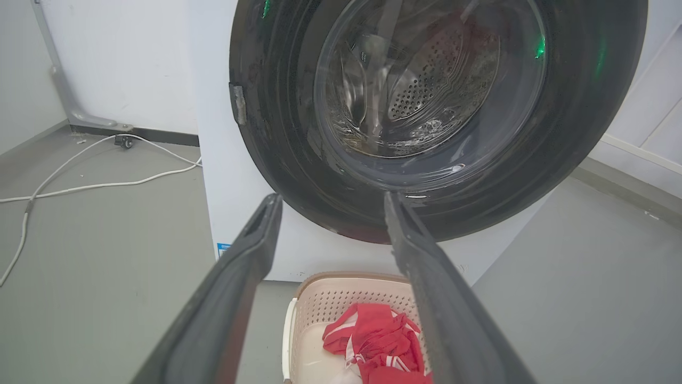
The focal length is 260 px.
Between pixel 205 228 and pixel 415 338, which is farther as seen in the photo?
pixel 205 228

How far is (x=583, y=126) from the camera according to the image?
35.3 centimetres

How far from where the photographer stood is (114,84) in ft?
3.09

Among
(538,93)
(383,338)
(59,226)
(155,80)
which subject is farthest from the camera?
(155,80)

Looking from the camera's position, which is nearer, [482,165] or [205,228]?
[482,165]

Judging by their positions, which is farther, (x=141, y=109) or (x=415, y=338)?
(x=141, y=109)

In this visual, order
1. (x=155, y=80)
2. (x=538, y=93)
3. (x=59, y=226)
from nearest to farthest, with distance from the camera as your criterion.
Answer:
1. (x=538, y=93)
2. (x=59, y=226)
3. (x=155, y=80)

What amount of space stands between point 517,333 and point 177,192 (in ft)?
3.52

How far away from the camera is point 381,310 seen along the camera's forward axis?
51.4cm

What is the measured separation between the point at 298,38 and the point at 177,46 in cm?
82.1

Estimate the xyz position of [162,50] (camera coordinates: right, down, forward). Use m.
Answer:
(-0.620, -0.461, 0.882)

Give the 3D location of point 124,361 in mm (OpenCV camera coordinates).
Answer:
(-405, 334, 462)

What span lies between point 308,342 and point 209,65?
53.5 cm

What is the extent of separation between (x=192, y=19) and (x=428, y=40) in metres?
0.30

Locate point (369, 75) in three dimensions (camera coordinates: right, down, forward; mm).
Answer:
(43, -163, 393)

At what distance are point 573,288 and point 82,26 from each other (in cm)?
180.0

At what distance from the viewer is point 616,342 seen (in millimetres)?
650

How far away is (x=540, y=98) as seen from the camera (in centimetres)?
35.7

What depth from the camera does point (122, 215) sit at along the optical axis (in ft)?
2.46

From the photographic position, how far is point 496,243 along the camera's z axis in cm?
57.1

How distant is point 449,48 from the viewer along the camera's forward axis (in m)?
0.38

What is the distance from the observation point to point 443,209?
1.485ft

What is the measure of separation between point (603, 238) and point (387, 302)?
107.2cm
